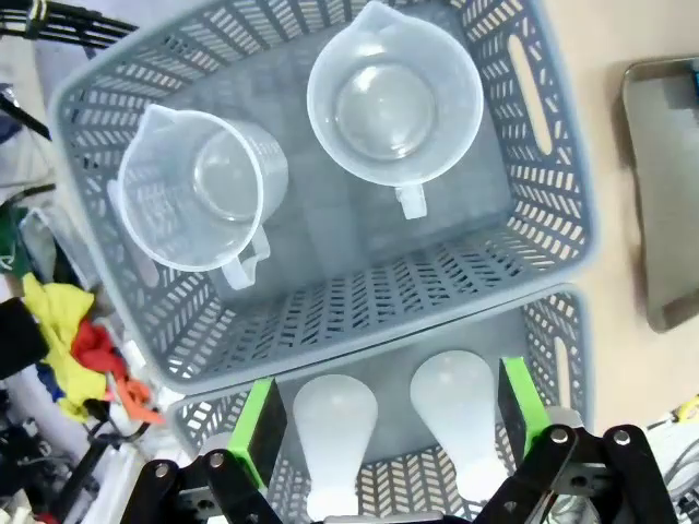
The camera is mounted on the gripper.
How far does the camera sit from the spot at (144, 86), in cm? 25.1 centimeters
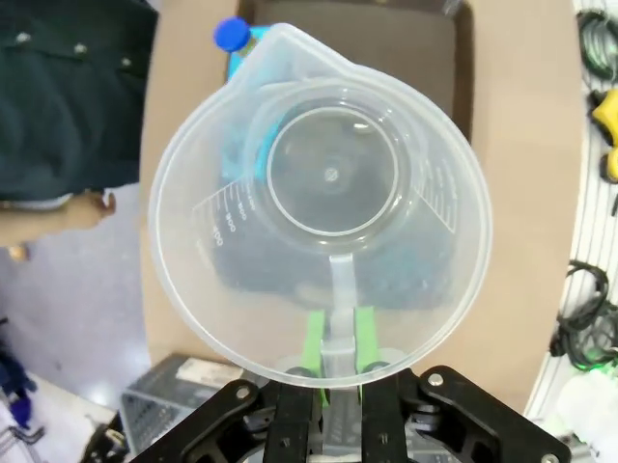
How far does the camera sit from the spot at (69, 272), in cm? 158.9 centimeters
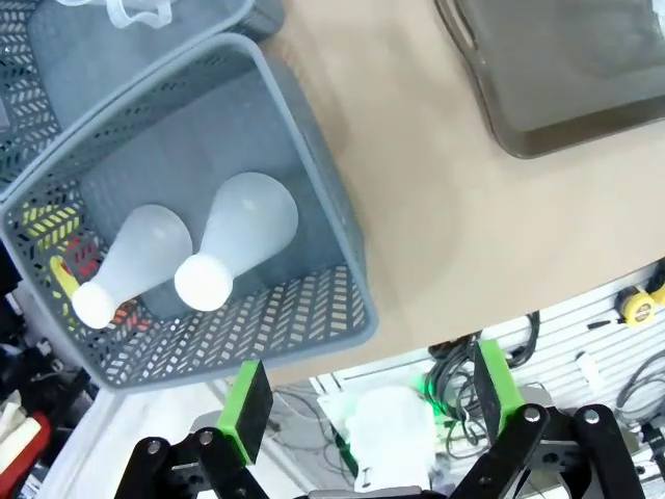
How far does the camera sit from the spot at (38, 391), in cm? 158.6 centimeters
